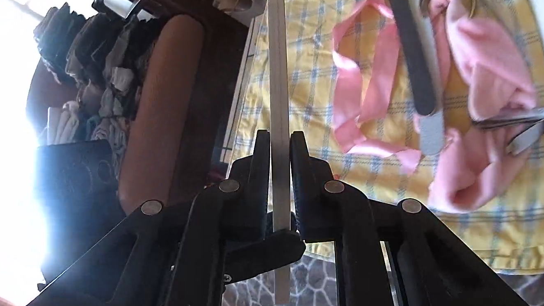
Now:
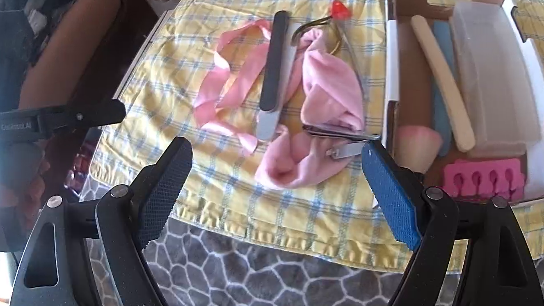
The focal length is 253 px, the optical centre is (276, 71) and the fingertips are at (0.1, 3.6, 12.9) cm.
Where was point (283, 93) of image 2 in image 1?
[438, 84]
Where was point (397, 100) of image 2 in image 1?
out of view
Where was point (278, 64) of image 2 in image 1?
[419, 47]
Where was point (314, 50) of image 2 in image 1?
[459, 18]
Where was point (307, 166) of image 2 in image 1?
[492, 177]
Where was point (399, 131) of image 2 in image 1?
out of view
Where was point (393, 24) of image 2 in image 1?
out of view
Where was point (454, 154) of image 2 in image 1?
out of view
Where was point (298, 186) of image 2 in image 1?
[485, 203]
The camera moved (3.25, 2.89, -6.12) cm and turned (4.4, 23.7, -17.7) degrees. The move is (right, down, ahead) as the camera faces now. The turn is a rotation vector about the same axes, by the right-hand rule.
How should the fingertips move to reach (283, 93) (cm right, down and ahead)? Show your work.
Same point in image 1: (438, 84)
Lens distortion: too large to triangulate
Estimated depth ≈ 26.7 cm
Right of the camera = (x − centre x) × depth ÷ focal length = (283 − 276) × 26.7 ÷ 253 = 0.7 cm
Down from the camera = (y − centre y) × depth ÷ focal length = (93 − 71) × 26.7 ÷ 253 = 2.3 cm
Offset = (right, down, depth) − fingertips = (0.7, 2.3, 26.7) − (0.1, 3.6, 12.9) = (0.6, -1.3, 13.8) cm
Between the fingers? no
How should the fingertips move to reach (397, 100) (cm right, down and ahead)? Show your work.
Same point in image 1: out of view, so can't triangulate
Estimated depth ≈ 18.2 cm
Right of the camera ≈ 9.5 cm
Down from the camera ≈ 2.3 cm
Offset = (right, down, depth) − fingertips = (9.5, 2.3, 18.2) − (0.1, 3.6, 12.9) = (9.4, -1.3, 5.3) cm
Between the fingers? no
